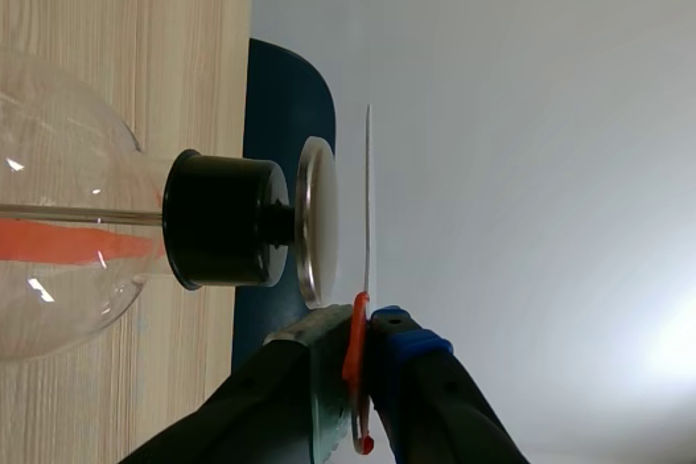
camera-to-black stopper at (227,217) distance: 5 inches
